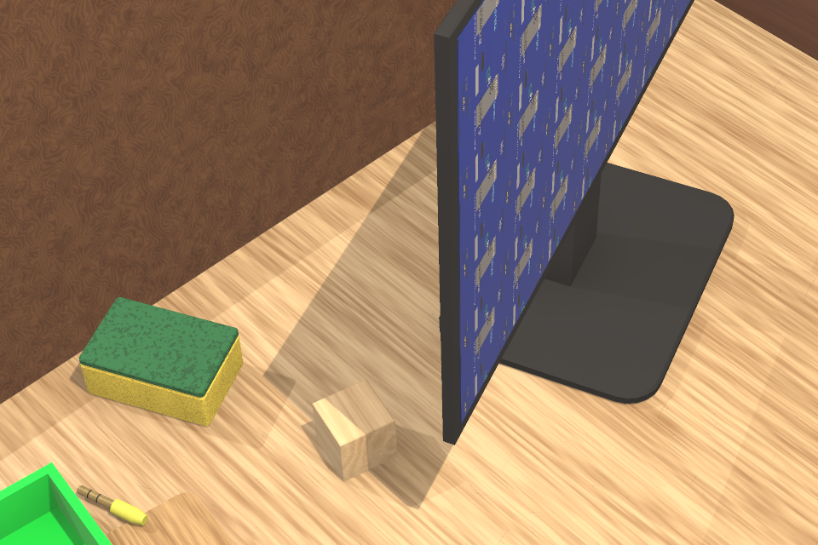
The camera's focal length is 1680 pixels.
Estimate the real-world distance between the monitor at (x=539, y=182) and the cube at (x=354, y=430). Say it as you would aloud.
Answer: Two hundred twenty-one millimetres.
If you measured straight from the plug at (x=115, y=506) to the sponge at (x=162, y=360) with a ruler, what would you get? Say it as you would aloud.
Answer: One hundred nine millimetres.
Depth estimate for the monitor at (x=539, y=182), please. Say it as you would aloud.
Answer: One thousand thirty-one millimetres.
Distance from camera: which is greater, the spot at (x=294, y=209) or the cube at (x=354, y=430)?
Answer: The spot at (x=294, y=209).
